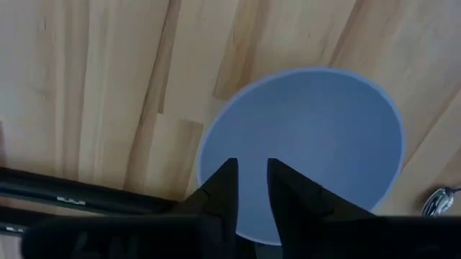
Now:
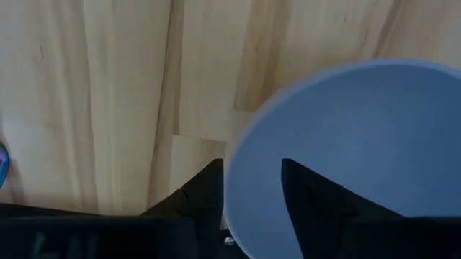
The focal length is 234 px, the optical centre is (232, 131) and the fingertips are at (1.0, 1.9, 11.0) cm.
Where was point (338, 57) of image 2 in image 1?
[302, 61]
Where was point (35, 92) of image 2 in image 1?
[33, 60]
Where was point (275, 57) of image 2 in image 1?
[251, 56]
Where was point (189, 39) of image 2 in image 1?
[182, 33]
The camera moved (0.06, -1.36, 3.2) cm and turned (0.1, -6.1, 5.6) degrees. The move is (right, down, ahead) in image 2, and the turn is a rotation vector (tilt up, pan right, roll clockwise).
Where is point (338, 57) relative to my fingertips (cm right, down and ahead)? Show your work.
In image 1: (302, 61)
Lens distortion: small, but the parallax is too slight for a reliable depth
Estimated depth ≈ 16.6 cm
Right of the camera ≈ 7.6 cm
Down from the camera ≈ -5.4 cm
From the fingertips = (right, down, depth) - fingertips = (7.6, -5.4, 16.6) - (1.0, 1.9, 11.0) = (6.6, -7.3, 5.6) cm
Would the fingertips close on that exact spot? no
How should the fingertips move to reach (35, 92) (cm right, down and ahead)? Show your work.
In image 1: (33, 60)
Lens distortion: small
Without the rotation = (33, 60) rotated by (-0.1, 6.1, -5.6) degrees = (67, 83)
Shift in x = 67 - 35 = 32 px
Pixels from centre = 67 - 232 = -165 px
Depth = (focal length × move right - pixels from centre × move ahead) / shift = (234 × 0.06 - (-165) × 3.2) / 32 = (14.04 - (-528)) / 32 = 542.04 / 32 = 16.9 cm
Right of the camera ≈ -14.4 cm
Down from the camera ≈ -2.9 cm
From the fingertips = (right, down, depth) - fingertips = (-14.4, -2.9, 16.9) - (1.0, 1.9, 11.0) = (-15.4, -4.8, 5.9) cm
Would the fingertips close on that exact spot? no
